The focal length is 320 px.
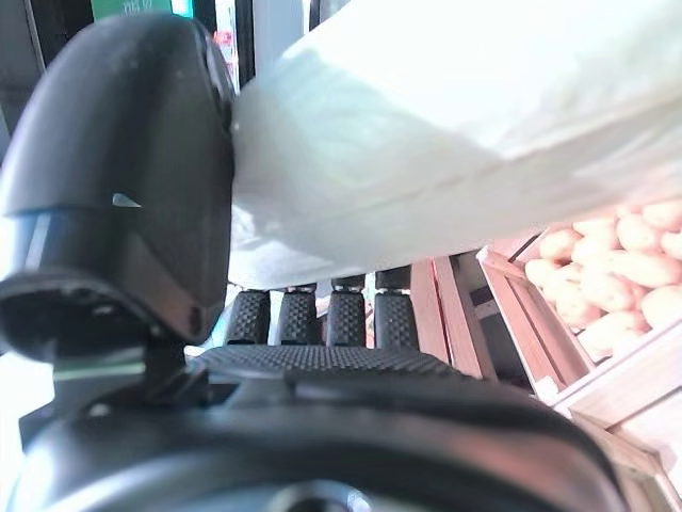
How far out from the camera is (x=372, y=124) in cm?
7.6

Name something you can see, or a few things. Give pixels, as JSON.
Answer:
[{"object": "cabbage", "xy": [448, 160]}]

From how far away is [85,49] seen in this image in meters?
0.06

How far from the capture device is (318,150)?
0.265 feet

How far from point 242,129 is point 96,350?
0.201ft

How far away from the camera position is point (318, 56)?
0.08m

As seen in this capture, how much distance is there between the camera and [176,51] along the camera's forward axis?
0.218 feet

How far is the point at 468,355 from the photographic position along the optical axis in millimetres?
424

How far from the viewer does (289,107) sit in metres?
0.08

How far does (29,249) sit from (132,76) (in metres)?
0.04

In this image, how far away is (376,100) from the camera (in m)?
0.07

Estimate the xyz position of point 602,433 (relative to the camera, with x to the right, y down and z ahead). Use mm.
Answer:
(333, 206, 366)

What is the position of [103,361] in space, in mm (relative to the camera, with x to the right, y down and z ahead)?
(-35, 17, 53)

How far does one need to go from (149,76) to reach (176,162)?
0.02 metres
